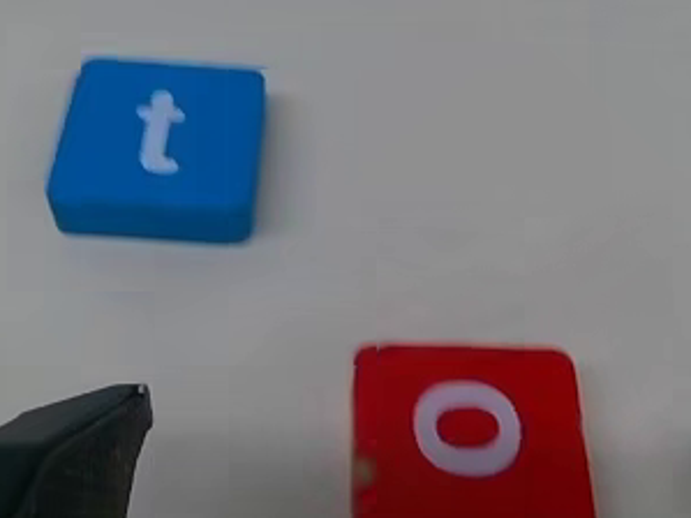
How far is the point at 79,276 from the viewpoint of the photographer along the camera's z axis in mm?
149

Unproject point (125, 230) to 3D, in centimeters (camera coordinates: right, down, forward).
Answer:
(-3.6, -0.5, 15.2)

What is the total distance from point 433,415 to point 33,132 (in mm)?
91

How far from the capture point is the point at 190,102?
161 millimetres

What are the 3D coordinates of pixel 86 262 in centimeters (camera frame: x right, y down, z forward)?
(-4.2, 0.1, 15.1)

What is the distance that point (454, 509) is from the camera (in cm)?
11.8

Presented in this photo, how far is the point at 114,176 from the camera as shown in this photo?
0.150m

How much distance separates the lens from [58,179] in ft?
0.491

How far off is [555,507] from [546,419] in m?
0.013

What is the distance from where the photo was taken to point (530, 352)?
0.133 metres

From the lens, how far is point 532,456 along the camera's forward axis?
0.123 meters

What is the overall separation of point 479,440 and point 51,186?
79mm

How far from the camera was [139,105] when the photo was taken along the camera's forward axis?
159 mm

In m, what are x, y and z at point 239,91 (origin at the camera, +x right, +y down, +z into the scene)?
(-0.018, -0.029, 0.163)

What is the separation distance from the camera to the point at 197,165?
0.153m
